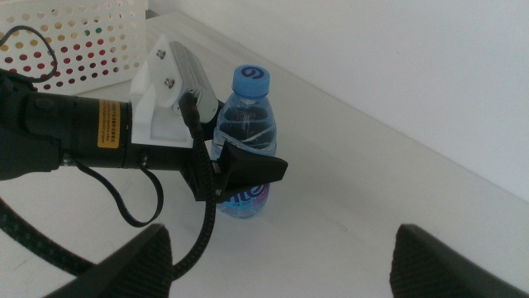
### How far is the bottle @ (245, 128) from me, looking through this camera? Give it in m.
0.321 metres.

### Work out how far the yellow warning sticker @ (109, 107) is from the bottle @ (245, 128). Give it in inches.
4.3 inches.

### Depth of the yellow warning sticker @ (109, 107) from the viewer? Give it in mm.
289 millimetres.

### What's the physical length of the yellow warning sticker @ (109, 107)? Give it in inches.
1.5 inches.

